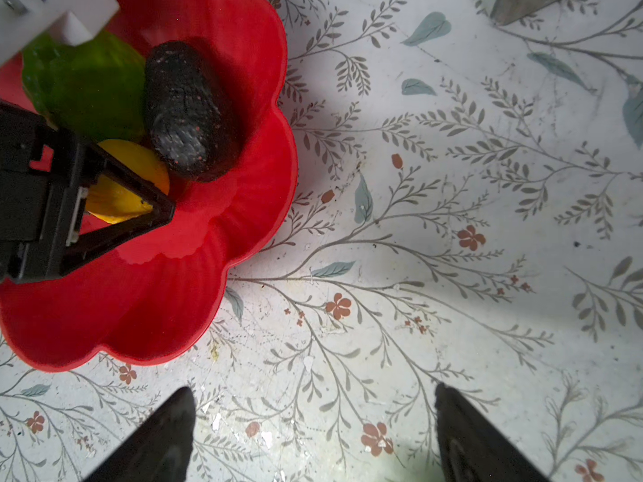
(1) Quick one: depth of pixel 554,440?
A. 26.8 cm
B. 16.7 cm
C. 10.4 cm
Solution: B
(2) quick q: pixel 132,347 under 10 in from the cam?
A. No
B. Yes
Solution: B
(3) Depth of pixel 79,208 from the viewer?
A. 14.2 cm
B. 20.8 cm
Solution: A
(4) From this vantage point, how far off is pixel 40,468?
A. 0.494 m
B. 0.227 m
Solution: B
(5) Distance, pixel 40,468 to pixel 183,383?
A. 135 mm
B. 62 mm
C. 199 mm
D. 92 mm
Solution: A
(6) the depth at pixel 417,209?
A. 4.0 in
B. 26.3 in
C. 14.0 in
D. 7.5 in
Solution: D
